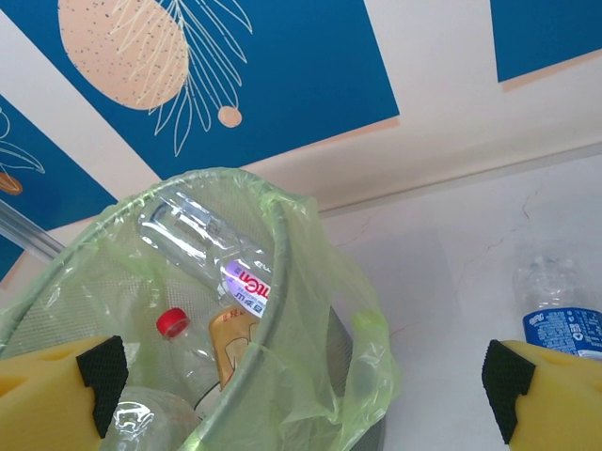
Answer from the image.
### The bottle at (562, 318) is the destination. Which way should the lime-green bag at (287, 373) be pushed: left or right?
right

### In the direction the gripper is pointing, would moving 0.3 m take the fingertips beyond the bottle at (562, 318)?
yes

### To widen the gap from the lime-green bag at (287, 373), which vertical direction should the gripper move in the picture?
up

